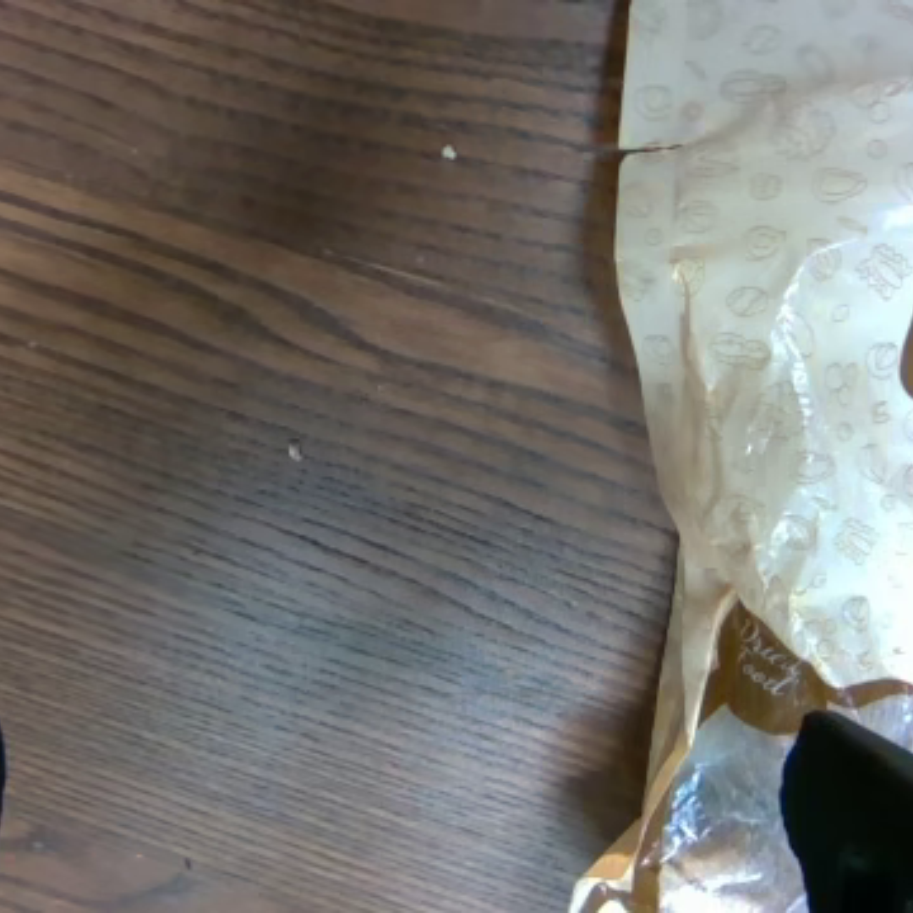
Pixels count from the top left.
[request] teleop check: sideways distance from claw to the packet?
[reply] 73 millimetres to the right
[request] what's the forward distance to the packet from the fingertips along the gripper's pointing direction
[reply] Around 44 millimetres
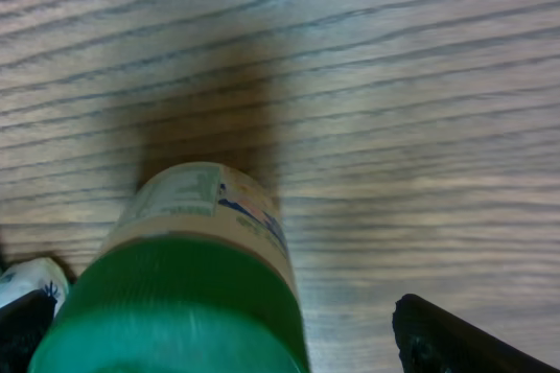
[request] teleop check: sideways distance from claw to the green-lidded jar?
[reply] 10 millimetres to the left
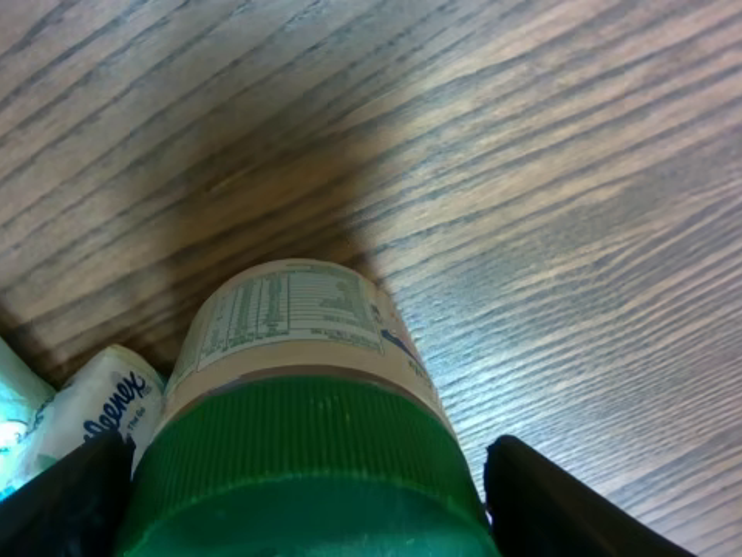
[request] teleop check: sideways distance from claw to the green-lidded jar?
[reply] 3 millimetres to the left
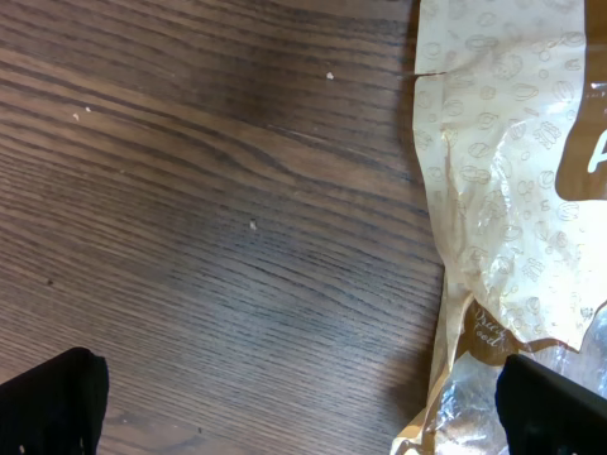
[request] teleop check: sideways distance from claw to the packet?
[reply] 72 millimetres to the right
